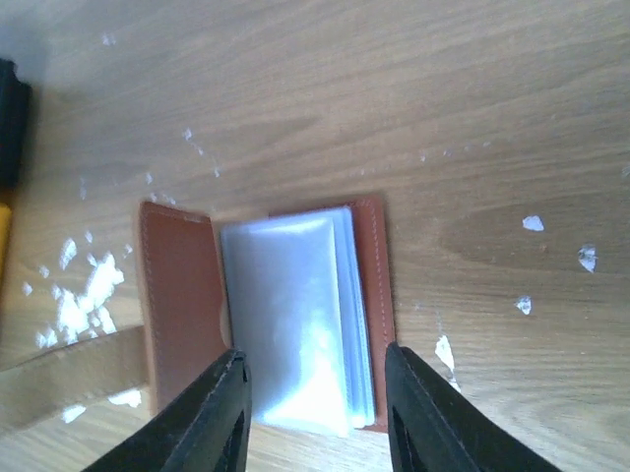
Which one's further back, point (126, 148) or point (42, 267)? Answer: Between point (42, 267) and point (126, 148), the one that lies farther from the camera is point (42, 267).
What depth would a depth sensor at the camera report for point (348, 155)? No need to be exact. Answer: The distance between the lens and point (348, 155) is 0.19 m.
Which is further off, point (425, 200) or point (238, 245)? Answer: Of the two, point (425, 200) and point (238, 245), the farther is point (238, 245).
